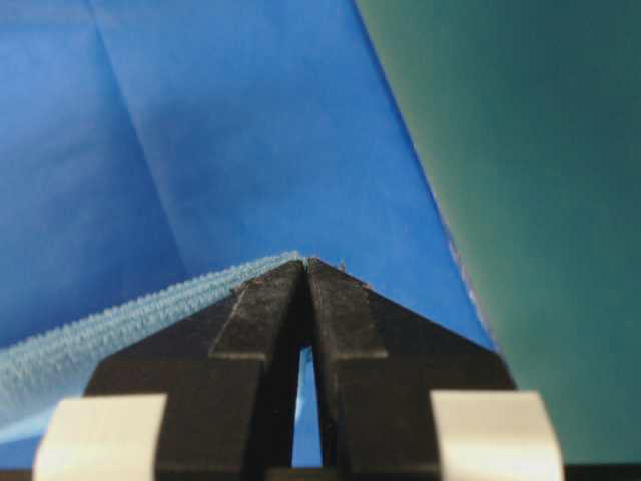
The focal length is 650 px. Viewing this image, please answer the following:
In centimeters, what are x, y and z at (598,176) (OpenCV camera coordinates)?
(16.2, -4.2, 37.5)

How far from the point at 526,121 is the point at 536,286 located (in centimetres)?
10.2

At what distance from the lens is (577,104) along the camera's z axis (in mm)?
379

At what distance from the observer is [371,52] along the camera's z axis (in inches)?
16.29

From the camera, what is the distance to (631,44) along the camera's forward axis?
34.6 cm

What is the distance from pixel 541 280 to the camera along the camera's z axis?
1.282 feet

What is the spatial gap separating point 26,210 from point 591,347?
0.324 m

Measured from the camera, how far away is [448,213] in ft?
1.287

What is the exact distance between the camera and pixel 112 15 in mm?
375

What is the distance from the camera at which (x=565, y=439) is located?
369 mm

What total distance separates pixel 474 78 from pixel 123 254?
9.62 inches

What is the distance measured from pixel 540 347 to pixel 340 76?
20.2 cm

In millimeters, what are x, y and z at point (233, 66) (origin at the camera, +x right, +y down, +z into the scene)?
(-49, -109, 386)

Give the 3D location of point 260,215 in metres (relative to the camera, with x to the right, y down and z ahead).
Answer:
(-0.031, -0.019, 0.363)

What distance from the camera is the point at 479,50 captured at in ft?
1.373

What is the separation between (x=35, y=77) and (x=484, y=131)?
26.7 centimetres

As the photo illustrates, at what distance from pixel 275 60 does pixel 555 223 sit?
0.196 m

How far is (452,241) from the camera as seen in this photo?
0.388m
